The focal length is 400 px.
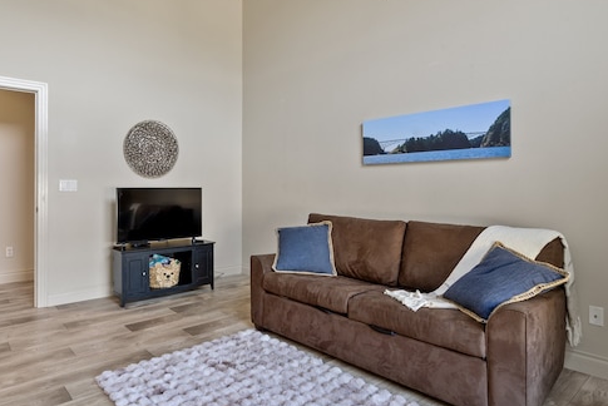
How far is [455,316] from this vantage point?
2108 mm

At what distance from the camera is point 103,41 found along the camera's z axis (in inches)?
150

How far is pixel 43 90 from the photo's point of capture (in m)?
3.43

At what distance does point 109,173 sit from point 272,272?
2117 millimetres

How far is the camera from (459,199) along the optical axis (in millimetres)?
3098

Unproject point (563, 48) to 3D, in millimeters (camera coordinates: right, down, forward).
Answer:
(1597, -963, 2617)

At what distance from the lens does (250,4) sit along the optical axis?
4902mm

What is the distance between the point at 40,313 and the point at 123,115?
80.4 inches

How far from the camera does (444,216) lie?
3.19 meters

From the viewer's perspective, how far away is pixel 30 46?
336 cm

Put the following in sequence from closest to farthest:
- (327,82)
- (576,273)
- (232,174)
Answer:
(576,273) < (327,82) < (232,174)

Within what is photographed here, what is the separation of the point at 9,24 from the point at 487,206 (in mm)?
4194

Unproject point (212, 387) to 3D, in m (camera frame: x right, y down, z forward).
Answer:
(-0.50, 1.00, 2.13)

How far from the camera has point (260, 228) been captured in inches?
189

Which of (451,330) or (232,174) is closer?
(451,330)

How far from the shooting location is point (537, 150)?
2727mm

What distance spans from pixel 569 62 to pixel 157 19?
3806 mm

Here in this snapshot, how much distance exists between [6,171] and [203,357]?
11.7ft

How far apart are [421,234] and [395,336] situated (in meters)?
0.87

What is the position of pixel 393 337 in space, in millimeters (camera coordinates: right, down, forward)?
(483, 745, 2264)

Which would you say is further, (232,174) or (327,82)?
(232,174)

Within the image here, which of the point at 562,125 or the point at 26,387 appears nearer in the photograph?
the point at 26,387

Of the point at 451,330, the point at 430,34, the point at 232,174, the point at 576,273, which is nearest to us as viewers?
the point at 451,330
